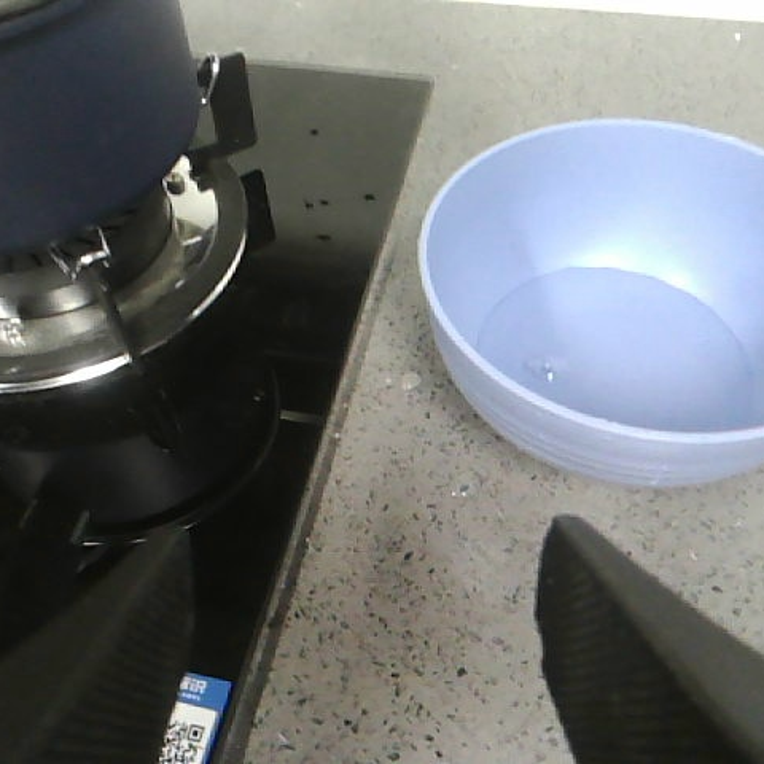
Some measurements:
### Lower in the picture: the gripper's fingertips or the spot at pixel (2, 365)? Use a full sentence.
The gripper's fingertips are lower in the picture.

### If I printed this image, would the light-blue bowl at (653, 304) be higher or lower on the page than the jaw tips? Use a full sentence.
In the image, the light-blue bowl at (653, 304) appears higher than the jaw tips.

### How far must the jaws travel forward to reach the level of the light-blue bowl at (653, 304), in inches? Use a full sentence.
The light-blue bowl at (653, 304) lies ahead of the gripper tips, along the gripper axis, by 8.4 inches.

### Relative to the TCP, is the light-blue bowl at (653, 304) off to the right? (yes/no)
Yes.

